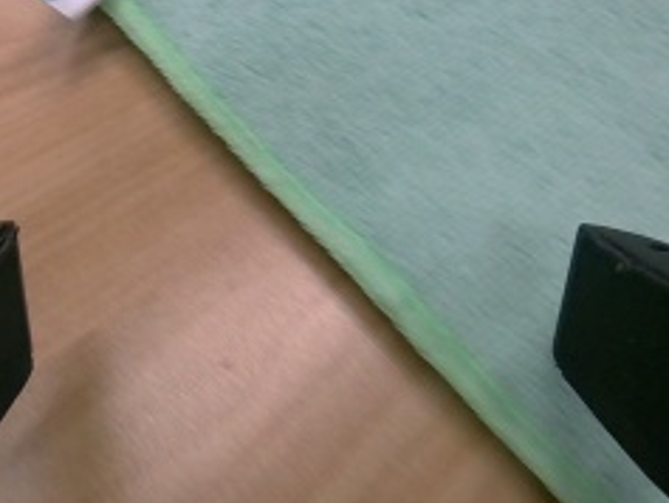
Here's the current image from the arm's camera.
Compute the depth of the point at (602,354) in camera coordinates. Give it in inches. Tell me briefly.

The point at (602,354) has a depth from the camera of 3.6 in.

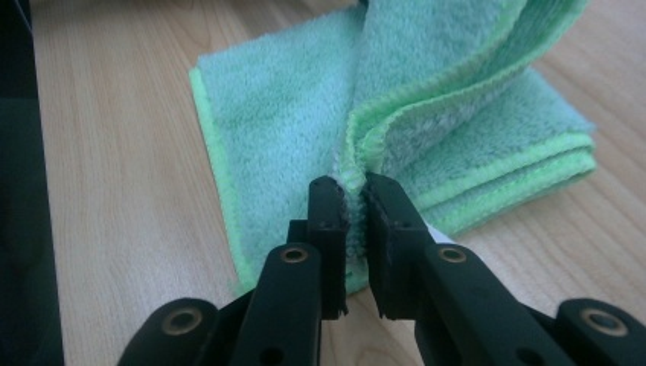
Compute the depth of the towel at (290,115) in camera coordinates. Give it in inches. Tell me briefly.

The towel at (290,115) has a depth from the camera of 5.5 in.

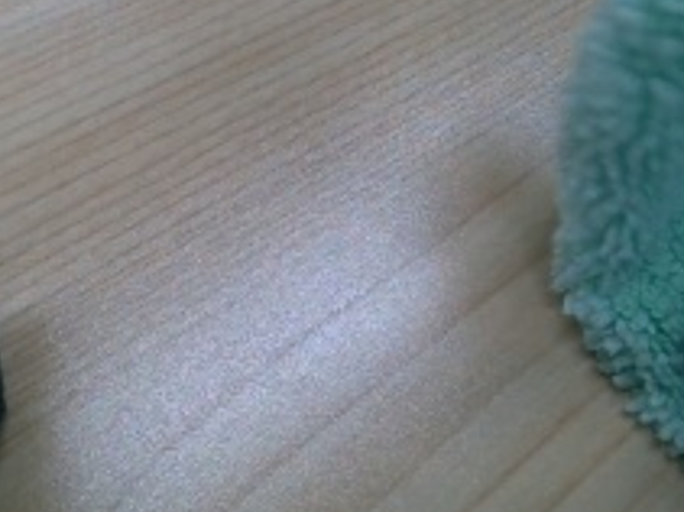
Compute the depth of the point at (176,46) in camera coordinates. Give it in inches. Tell me briefly.

The point at (176,46) has a depth from the camera of 4.7 in.

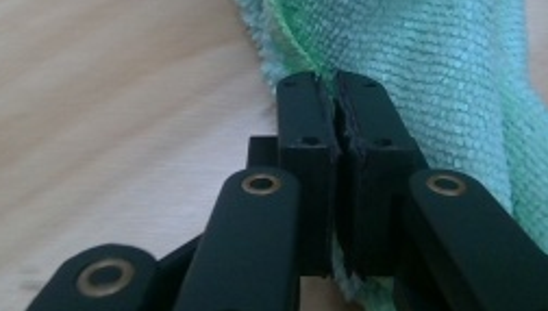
Compute the depth of the point at (412,20) in camera coordinates. Give it in inches. Tell me briefly.

The point at (412,20) has a depth from the camera of 3.9 in.

